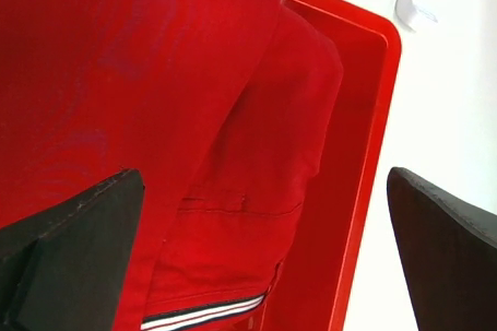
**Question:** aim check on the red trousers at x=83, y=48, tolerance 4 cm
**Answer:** No

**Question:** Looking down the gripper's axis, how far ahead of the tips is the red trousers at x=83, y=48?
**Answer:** 5.9 cm

